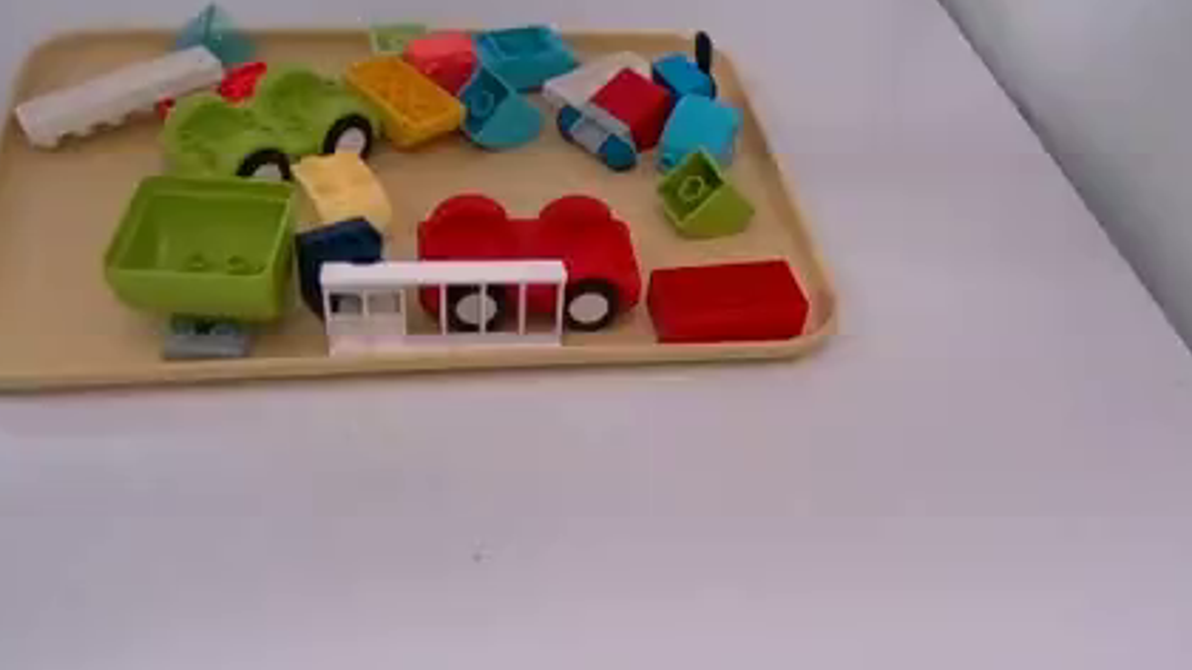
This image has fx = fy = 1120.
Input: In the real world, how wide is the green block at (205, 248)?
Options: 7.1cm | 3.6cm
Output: 7.1cm
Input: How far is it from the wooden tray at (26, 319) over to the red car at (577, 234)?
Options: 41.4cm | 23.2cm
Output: 23.2cm
